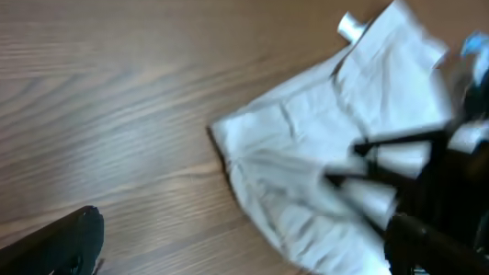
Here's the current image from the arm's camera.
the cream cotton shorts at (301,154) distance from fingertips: 0.326 m.
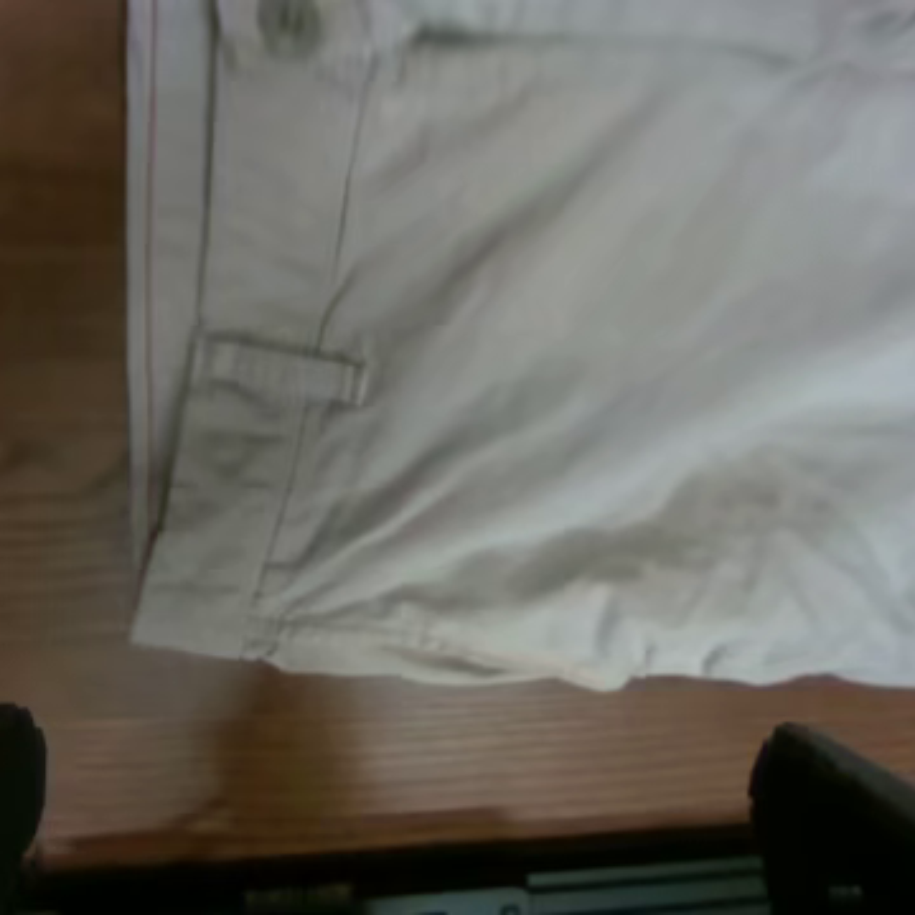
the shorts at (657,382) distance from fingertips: 0.228 m.
